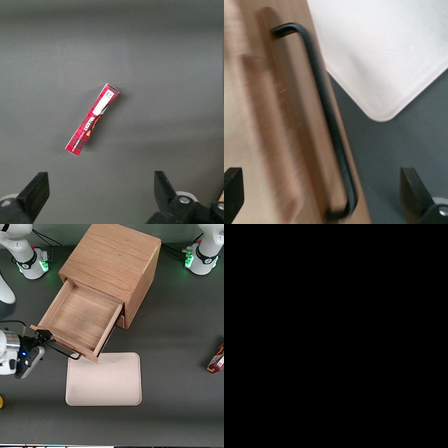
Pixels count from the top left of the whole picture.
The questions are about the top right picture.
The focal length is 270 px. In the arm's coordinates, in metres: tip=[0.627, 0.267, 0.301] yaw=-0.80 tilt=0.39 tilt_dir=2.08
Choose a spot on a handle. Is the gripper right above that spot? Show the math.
Handle: pixel (329, 121)
Where the gripper would land: (400, 105)
Gap right in the image: about -0.016 m
Gap up in the image: about 0.020 m (as if seen from straight overhead; perspective puts the point's pixel below the landing spot)
Image right, in the arm's axes = (cos(yaw), sin(yaw)) = (cos(-0.80), sin(-0.80)) = (0.697, -0.717)
Image up, in the arm's axes = (-sin(yaw), cos(yaw)) = (0.717, 0.697)
Move = gap right * image right + gap up * image up = -0.016 * (0.697, -0.717) + 0.020 * (0.717, 0.697) = (0.003, 0.025) m
New position = tip + move = (0.627, 0.267) + (0.003, 0.025) = (0.630, 0.292) m
Length of the move = sqrt(0.003^2 + 0.025^2) = 0.025 m
Lined up (within 0.02 m)? 0.025 >= 0.02, so no
